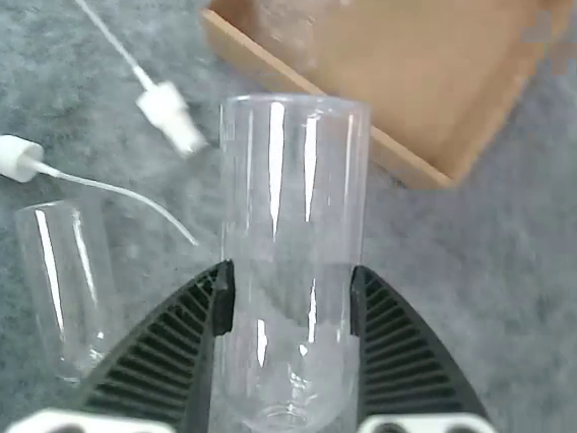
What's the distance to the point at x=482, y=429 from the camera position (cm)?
7.6 cm

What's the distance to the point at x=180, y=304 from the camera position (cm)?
11.3 cm

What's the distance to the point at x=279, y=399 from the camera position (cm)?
14.2 cm

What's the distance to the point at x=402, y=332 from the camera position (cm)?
10.4 cm

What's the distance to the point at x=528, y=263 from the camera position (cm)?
28.1 cm

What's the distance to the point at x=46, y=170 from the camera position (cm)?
26.4 cm

